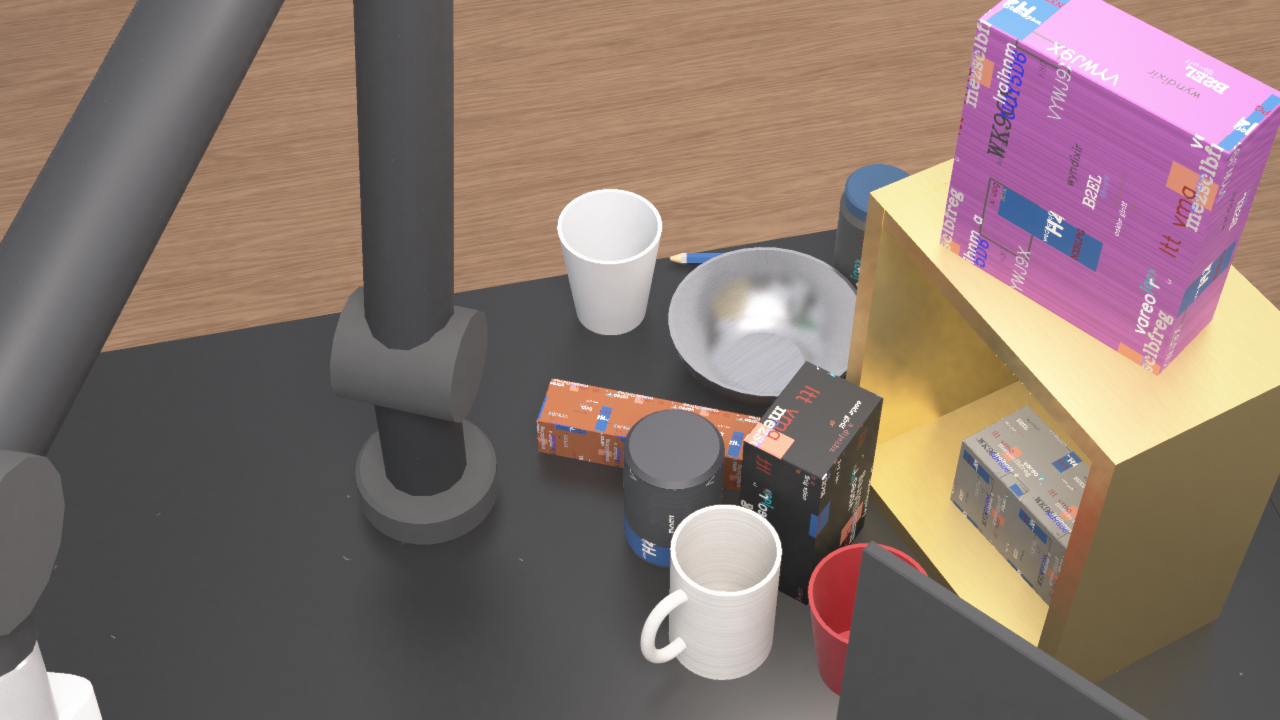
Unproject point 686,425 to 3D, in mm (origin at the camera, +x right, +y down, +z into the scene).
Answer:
(34, 48, 1402)

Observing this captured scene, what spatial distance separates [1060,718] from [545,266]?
2041 mm

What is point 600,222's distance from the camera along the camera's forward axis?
159.4 cm

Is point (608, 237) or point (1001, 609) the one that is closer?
point (1001, 609)

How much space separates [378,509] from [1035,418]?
1.639 ft

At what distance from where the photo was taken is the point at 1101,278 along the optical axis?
117.6cm

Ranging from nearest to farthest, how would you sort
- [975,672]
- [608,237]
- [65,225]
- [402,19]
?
[65,225] < [975,672] < [402,19] < [608,237]

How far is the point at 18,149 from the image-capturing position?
10.141ft

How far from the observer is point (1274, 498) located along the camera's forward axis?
2.11 m

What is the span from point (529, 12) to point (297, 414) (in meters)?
1.88

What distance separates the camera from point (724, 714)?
1371 mm

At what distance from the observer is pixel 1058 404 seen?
3.877 feet

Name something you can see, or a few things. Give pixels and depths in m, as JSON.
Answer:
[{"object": "mug", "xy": [715, 618], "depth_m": 1.328}, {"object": "box", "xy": [1106, 171], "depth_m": 1.121}]

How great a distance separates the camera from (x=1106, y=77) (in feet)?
3.57

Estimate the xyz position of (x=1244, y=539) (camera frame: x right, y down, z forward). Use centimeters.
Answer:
(42.4, 12.6, 134.1)

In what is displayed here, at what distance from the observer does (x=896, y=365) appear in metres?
1.44

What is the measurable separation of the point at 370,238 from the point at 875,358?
0.39 m

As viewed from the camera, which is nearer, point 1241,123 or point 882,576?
point 882,576
